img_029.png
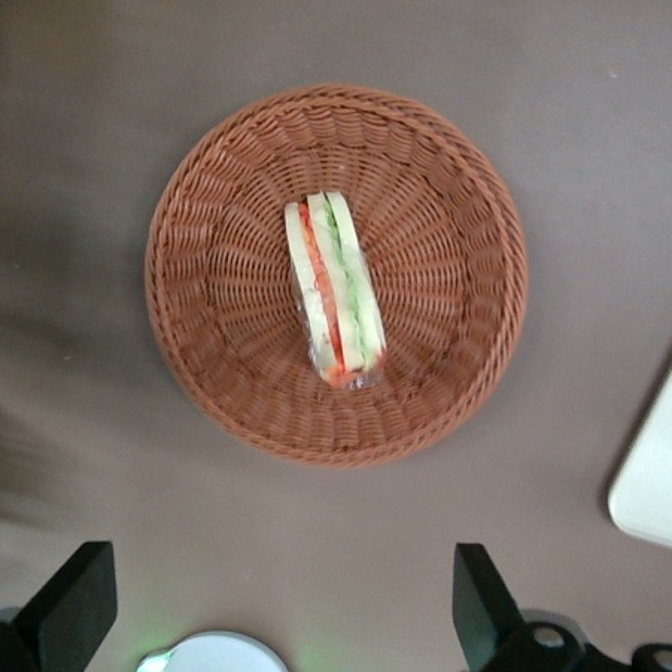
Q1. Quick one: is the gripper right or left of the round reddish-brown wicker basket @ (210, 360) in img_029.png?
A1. Right

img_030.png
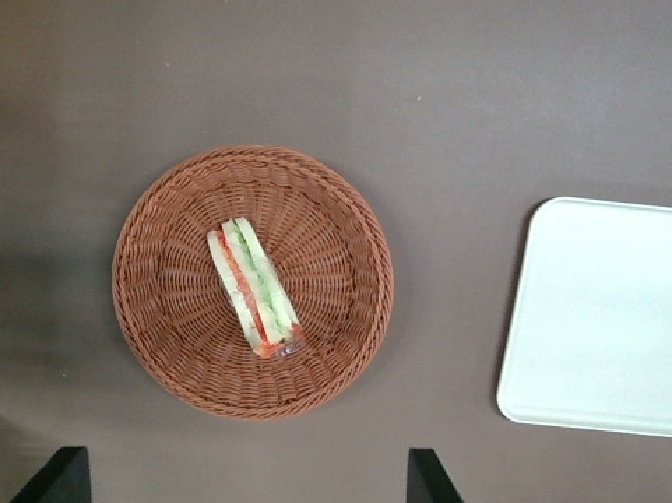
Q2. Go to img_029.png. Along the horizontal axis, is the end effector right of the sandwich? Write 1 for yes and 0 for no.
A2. 0

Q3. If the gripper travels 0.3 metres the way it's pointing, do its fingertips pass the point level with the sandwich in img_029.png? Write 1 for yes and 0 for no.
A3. 1

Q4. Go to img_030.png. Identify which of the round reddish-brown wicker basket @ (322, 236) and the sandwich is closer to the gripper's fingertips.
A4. The sandwich

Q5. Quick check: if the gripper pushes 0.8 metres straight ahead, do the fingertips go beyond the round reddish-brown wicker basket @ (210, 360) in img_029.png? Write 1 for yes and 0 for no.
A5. 1

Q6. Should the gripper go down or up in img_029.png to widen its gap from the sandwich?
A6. Down

